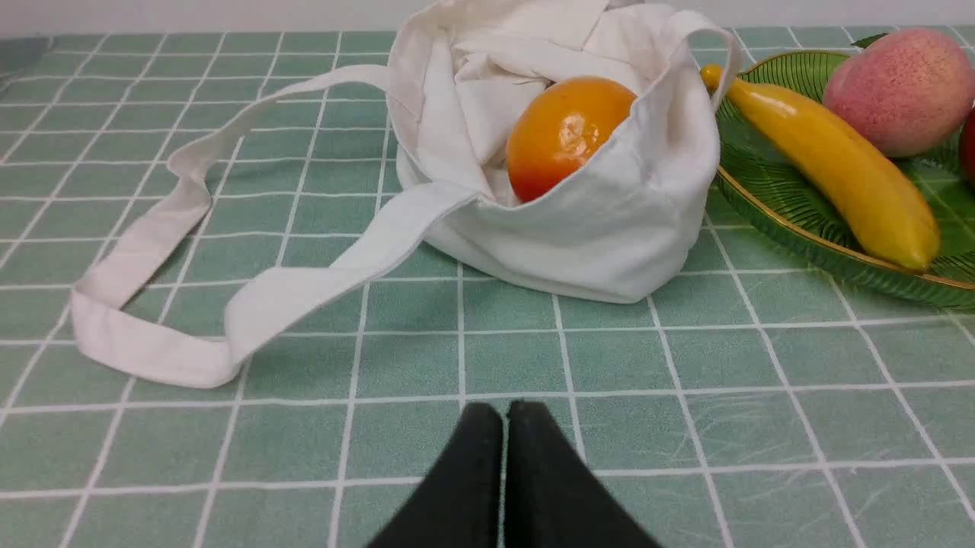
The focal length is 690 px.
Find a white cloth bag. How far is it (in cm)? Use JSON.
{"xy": [578, 205], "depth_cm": 27.8}
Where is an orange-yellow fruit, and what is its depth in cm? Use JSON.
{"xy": [565, 135], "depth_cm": 33.2}
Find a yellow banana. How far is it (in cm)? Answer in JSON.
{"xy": [830, 168], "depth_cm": 37.5}
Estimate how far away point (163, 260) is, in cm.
35.7
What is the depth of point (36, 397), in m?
0.295
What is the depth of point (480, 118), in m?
0.400
